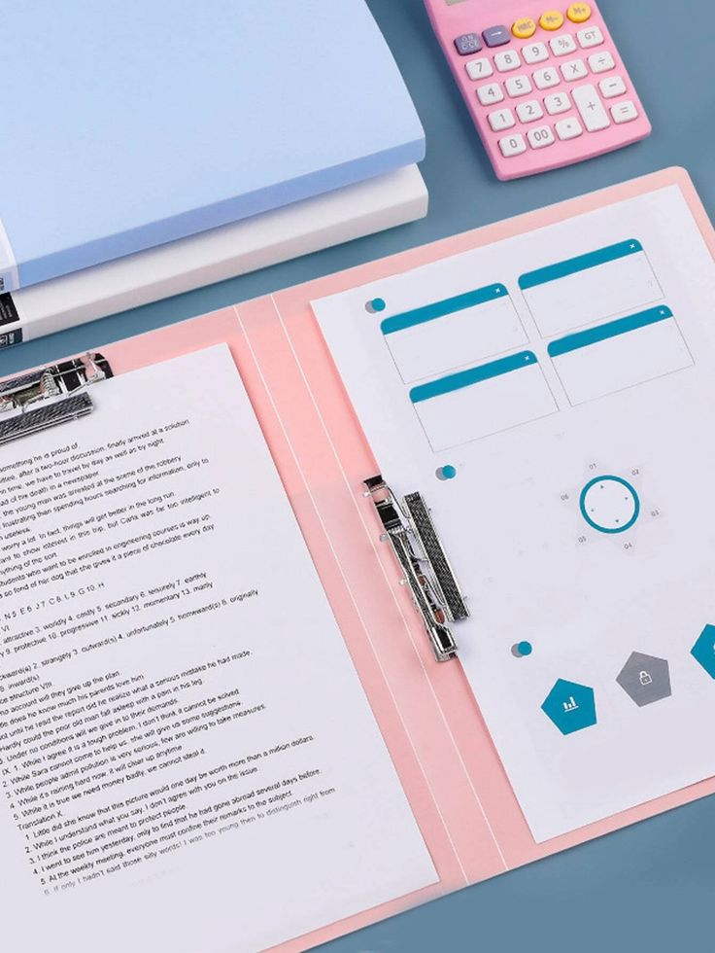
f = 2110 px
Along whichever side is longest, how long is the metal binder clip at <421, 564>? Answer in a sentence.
The longest visible dimension of the metal binder clip at <421, 564> is 10.0 centimeters.
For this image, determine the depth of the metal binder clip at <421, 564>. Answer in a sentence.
The distance between the lens and the metal binder clip at <421, 564> is 108.4 centimeters.
